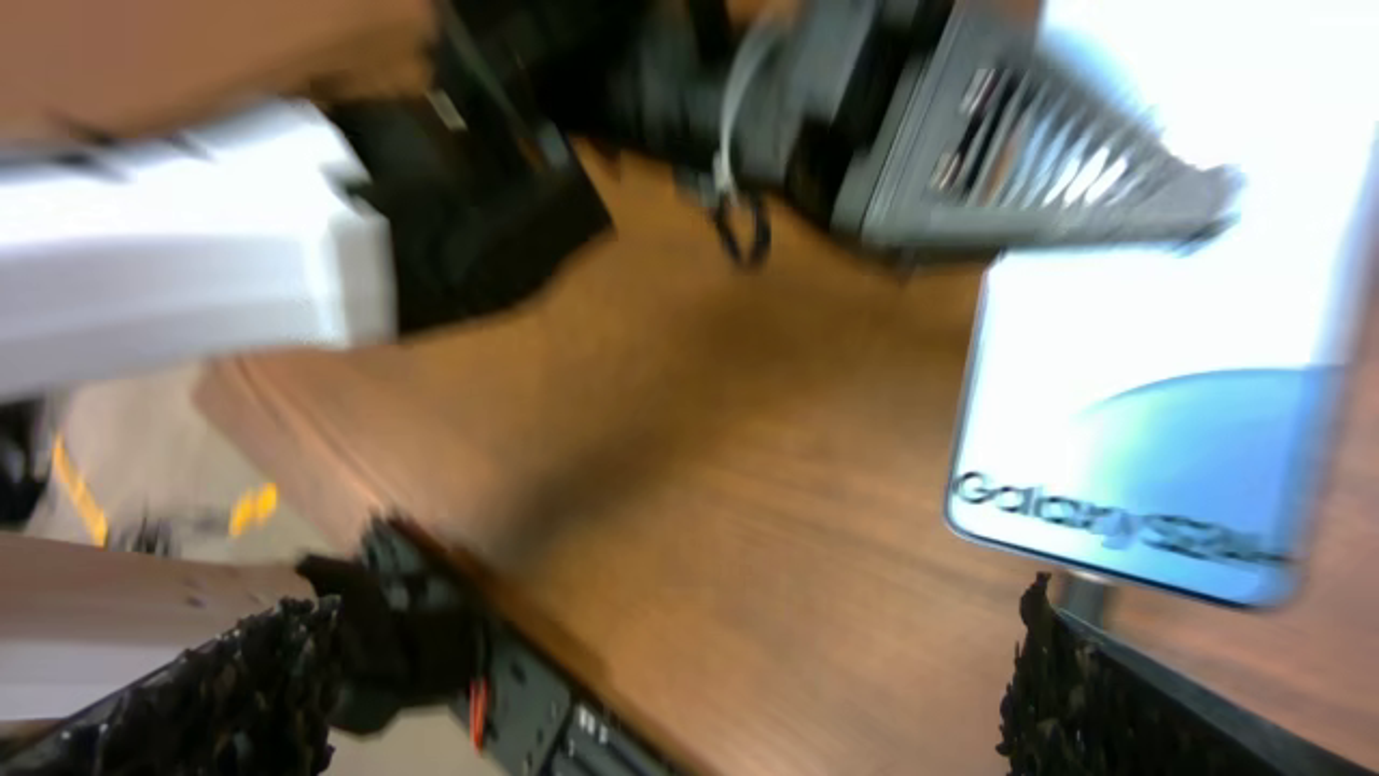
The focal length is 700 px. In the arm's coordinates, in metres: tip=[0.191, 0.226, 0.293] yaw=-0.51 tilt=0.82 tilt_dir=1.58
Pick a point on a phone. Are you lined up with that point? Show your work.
Phone: at (1160, 354)
Where the gripper would land if it went straight down: (967, 593)
Gap right in the picture ~ 0.073 m
Gap up in the picture ~ 0.062 m
Picture right, in the arm's axes = (cos(yaw), sin(yaw)) = (cos(-0.51), sin(-0.51)) = (0.873, -0.488)
Picture up, in the arm's axes = (-sin(yaw), cos(yaw)) = (0.488, 0.873)
Move = gap right * picture right + gap up * picture up = 0.073 * (0.873, -0.488) + 0.062 * (0.488, 0.873) = (0.094, 0.019) m
Target = tip + move = (0.191, 0.226) + (0.094, 0.019) = (0.285, 0.245) m
Distance to move = sqrt(0.094**2 + 0.019**2) = 0.096 m
Lined up (within 0.02 m)? 0.096 >= 0.02, so no
